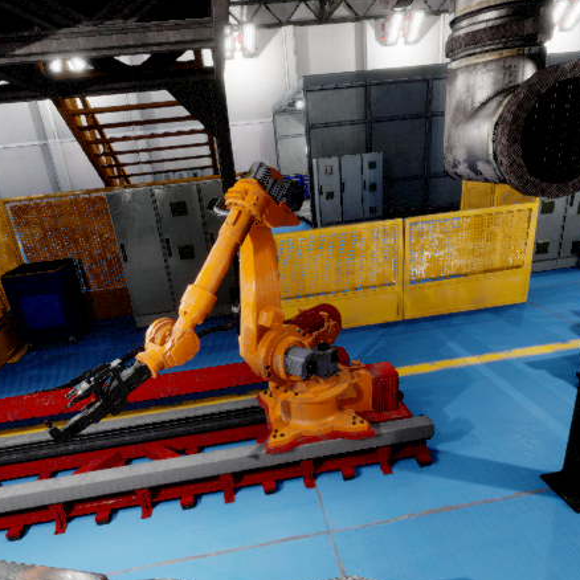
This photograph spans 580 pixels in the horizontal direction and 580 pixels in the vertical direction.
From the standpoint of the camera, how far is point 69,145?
2131 centimetres

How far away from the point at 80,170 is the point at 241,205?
73.5ft

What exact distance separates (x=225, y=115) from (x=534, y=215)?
14.8 feet

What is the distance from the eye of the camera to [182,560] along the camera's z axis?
9.01 ft

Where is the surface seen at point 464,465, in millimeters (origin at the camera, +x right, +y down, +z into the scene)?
(1425, 1448, 3401)

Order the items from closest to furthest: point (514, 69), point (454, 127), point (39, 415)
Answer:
point (514, 69) → point (454, 127) → point (39, 415)

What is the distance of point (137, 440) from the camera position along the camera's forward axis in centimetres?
363

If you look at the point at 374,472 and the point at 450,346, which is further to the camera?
the point at 450,346

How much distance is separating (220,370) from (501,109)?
3.05 metres

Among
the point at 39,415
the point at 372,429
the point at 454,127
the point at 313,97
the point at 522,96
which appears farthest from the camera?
the point at 313,97

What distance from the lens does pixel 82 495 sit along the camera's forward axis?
9.96ft

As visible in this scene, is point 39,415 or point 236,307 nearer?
point 236,307

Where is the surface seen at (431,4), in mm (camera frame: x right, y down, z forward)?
(6926, -13957, 22300)

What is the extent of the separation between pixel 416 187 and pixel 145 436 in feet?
43.8

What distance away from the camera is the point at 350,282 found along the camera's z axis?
614 cm

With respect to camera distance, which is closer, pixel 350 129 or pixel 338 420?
pixel 338 420

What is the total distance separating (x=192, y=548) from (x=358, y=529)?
1.18 m

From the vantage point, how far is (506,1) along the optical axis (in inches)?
87.2

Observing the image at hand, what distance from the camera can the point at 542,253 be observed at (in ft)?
25.8

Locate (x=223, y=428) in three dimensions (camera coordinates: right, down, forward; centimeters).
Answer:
(-62, 128, 378)

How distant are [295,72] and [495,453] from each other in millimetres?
22024

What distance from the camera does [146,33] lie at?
3651 mm

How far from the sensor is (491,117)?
2.22 metres
